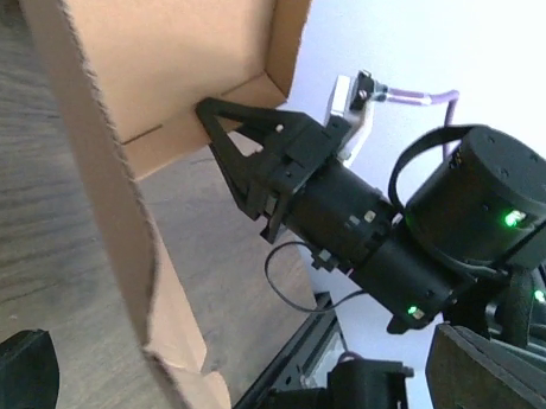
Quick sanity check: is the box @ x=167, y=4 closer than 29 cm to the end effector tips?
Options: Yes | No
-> Yes
